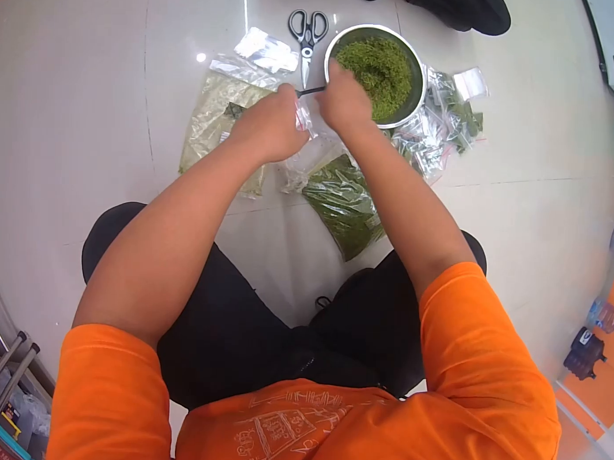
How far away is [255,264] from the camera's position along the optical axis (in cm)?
62.7

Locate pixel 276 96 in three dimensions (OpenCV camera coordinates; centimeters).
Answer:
(-4.1, -17.6, 32.7)

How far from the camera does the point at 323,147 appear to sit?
57.0 centimetres

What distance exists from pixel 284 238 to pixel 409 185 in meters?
0.357

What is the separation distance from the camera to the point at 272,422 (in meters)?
0.212

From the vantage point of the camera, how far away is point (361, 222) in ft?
1.932

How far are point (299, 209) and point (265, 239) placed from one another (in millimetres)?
102

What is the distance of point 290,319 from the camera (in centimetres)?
68.5

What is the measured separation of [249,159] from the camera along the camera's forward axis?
0.273m

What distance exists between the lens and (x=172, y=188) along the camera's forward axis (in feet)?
0.808

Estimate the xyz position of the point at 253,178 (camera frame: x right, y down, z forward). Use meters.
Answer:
(-0.106, -0.102, 0.532)

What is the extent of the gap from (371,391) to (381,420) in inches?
6.41

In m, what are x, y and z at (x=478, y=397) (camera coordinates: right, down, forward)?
(0.146, 0.143, 0.166)

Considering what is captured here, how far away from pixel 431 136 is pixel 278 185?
0.387 m

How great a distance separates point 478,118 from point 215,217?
75.0 cm

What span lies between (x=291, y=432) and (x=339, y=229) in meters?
0.455

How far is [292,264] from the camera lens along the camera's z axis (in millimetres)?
643

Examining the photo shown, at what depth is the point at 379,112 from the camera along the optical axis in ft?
1.767
